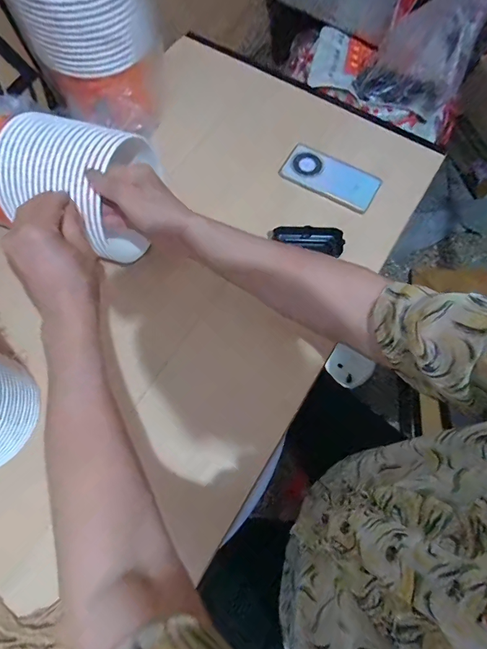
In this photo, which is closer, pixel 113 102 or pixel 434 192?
pixel 113 102

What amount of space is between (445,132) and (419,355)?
3.510 ft

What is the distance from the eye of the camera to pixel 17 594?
1.363 ft

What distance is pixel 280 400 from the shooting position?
548 millimetres

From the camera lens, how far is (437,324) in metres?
0.295

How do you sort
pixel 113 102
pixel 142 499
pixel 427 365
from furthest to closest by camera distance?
pixel 113 102 → pixel 427 365 → pixel 142 499

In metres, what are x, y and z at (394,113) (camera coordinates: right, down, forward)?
(0.390, -0.539, 0.920)

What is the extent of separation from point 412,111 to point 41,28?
2.724ft

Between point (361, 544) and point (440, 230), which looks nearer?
point (361, 544)

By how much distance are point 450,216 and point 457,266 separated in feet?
0.715

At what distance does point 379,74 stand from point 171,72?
1.649 ft

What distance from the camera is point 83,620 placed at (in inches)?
7.78

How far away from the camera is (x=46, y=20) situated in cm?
49.7

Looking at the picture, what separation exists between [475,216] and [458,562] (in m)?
1.574

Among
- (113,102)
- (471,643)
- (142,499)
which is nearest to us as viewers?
(471,643)

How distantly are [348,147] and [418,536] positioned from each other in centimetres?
71.6

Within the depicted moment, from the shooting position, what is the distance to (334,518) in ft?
1.213

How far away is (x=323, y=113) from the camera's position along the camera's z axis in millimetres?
717

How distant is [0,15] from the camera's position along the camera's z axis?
51.8cm

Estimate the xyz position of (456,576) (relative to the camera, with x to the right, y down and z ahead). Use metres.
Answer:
(0.136, 0.162, 0.215)

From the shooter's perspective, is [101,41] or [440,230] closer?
[101,41]

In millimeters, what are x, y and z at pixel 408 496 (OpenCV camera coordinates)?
(139, 146, 289)

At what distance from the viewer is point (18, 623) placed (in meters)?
0.400
